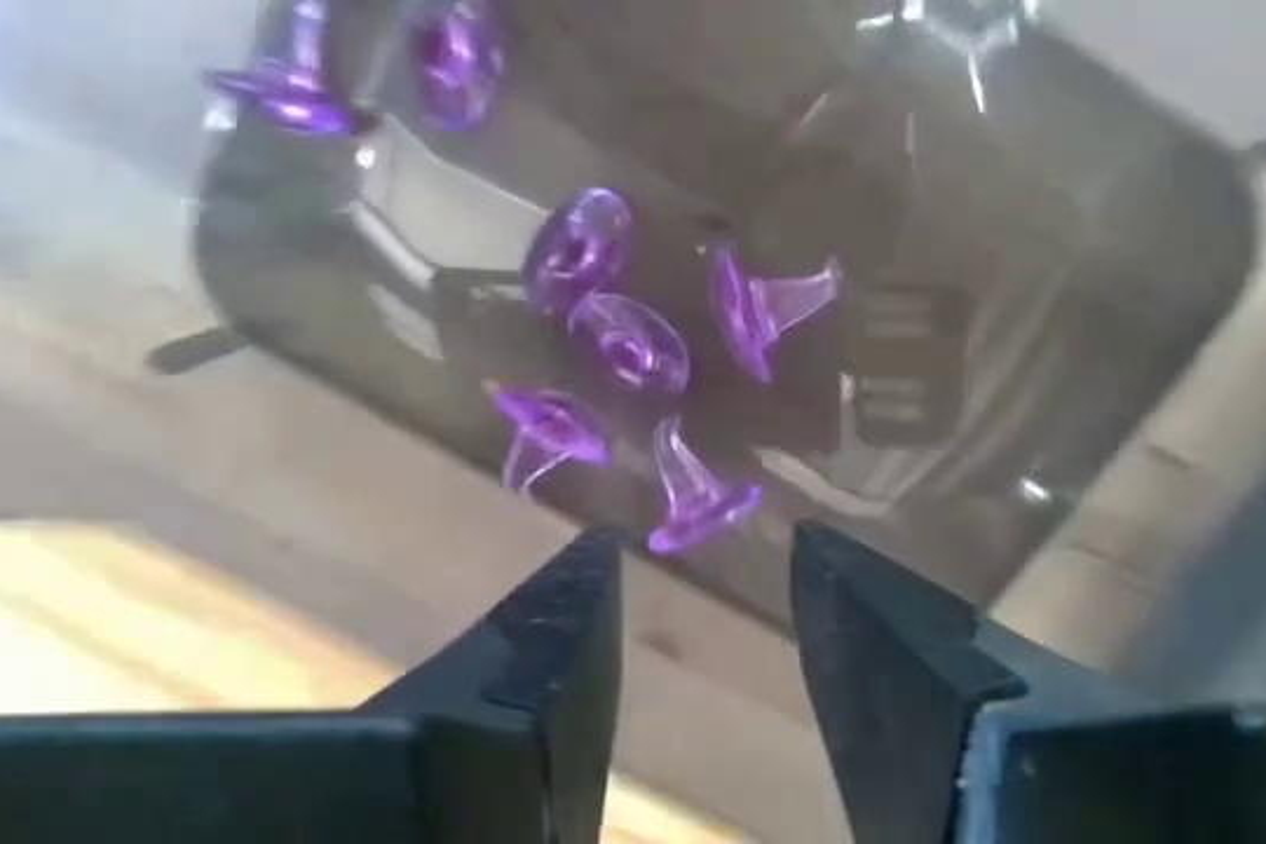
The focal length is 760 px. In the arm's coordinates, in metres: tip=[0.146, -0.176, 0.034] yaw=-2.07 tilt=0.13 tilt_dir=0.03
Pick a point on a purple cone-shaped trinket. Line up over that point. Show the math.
Purple cone-shaped trinket: at (711, 505)
Where the gripper would land: (713, 459)
Offset right in the image ≈ -0.001 m
Offset up in the image ≈ -0.009 m
Image right, in the arm's axes = (cos(yaw), sin(yaw)) = (cos(-2.07), sin(-2.07)) = (-0.479, -0.878)
Image up, in the arm's axes = (-sin(yaw), cos(yaw)) = (0.878, -0.479)
Move = offset right · image right + offset up · image up = -0.001 · (-0.479, -0.878) + (-0.009) · (0.878, -0.479) = (-0.007, 0.005) m
Target = tip + move = (0.146, -0.176) + (-0.007, 0.005) = (0.139, -0.171) m
Length of the move = √((-0.007)² + 0.005²) = 0.009 m
Lined up to begin with (within 0.02 m)? 0.009 < 0.02, so yes
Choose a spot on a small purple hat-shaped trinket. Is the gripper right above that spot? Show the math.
Small purple hat-shaped trinket: at (580, 244)
Where the gripper would land: (713, 459)
Offset right in the image ≈ -0.026 m
Offset up in the image ≈ 0.043 m
Image right, in the arm's axes = (cos(yaw), sin(yaw)) = (cos(-2.07), sin(-2.07)) = (-0.479, -0.878)
Image up, in the arm's axes = (-sin(yaw), cos(yaw)) = (0.878, -0.479)
Move = offset right · image right + offset up · image up = -0.026 · (-0.479, -0.878) + 0.043 · (0.878, -0.479) = (0.050, 0.002) m
Target = tip + move = (0.146, -0.176) + (0.050, 0.002) = (0.196, -0.174) m
Length of the move = √(0.050² + 0.002²) = 0.050 m
Lined up (within 0.02 m)? 0.050 ≥ 0.02, so no
